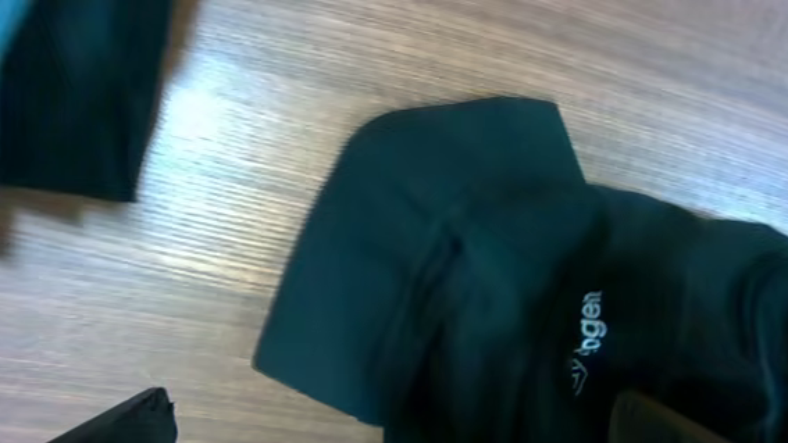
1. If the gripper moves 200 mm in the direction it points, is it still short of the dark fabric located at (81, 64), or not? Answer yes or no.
no
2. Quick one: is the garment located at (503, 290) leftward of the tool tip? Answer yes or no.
no
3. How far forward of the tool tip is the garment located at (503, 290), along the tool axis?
around 111 mm
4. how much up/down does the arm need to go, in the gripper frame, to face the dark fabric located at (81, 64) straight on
62 mm up
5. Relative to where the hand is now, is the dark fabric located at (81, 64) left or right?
left
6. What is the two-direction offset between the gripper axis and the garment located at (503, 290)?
51 mm right and 37 mm down
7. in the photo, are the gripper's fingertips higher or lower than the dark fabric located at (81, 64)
lower
